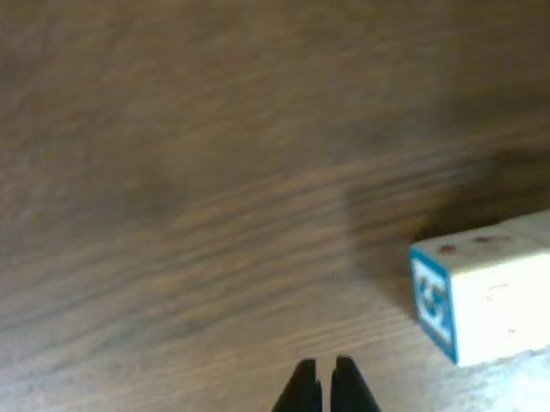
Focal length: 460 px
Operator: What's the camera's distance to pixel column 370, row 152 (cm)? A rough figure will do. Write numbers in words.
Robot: Fourteen centimetres
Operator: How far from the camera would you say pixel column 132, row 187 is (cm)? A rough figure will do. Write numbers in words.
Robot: Fourteen centimetres
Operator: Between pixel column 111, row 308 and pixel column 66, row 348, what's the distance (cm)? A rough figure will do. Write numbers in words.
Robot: Two centimetres
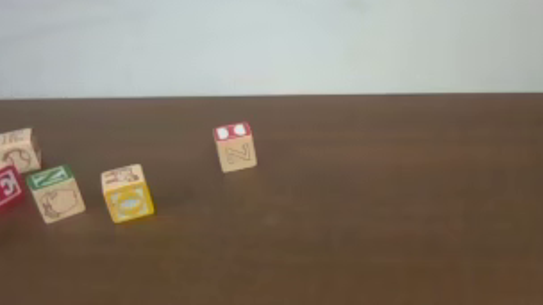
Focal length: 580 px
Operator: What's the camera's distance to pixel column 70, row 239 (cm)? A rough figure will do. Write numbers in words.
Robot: Forty-six centimetres
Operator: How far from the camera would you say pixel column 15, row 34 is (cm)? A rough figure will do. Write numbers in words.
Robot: Seventy centimetres
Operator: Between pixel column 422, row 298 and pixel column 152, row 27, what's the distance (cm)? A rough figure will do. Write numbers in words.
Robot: Forty-four centimetres
